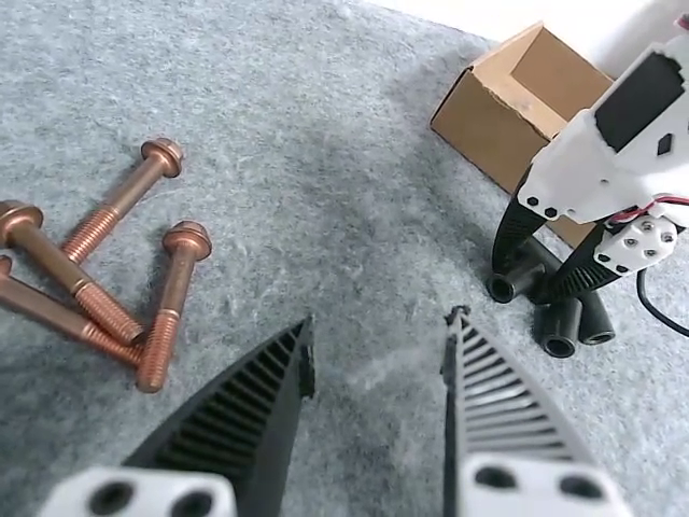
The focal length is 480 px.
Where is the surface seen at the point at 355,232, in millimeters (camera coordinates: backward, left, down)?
(-264, -6, -14)

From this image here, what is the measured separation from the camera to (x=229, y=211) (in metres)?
0.240

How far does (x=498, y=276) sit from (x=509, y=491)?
211 mm

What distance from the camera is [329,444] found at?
0.194 metres

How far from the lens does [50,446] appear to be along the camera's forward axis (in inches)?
6.25

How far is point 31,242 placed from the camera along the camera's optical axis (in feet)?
0.601

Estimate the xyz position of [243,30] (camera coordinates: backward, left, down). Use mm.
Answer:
(-328, 68, -152)

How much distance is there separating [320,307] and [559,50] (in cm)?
33.0

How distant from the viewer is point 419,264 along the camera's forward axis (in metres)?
0.268

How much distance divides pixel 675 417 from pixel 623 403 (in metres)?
0.039

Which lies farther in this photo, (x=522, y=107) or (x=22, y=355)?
(x=522, y=107)

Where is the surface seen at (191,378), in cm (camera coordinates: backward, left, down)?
(-18.8, 5.9, 4.7)

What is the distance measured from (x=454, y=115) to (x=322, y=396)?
0.218 meters

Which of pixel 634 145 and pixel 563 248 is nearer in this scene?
pixel 634 145

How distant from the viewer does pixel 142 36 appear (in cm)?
28.8

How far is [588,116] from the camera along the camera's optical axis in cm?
21.7

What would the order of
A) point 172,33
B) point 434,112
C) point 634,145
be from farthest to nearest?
point 434,112 → point 172,33 → point 634,145

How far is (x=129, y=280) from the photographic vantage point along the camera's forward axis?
0.201 meters

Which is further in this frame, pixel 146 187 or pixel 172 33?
pixel 172 33

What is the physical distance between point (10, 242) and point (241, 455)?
0.153 m

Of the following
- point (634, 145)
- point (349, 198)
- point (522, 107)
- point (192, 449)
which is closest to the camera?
point (192, 449)

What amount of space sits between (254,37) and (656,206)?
0.261 meters

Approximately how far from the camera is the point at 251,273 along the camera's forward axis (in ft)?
0.737
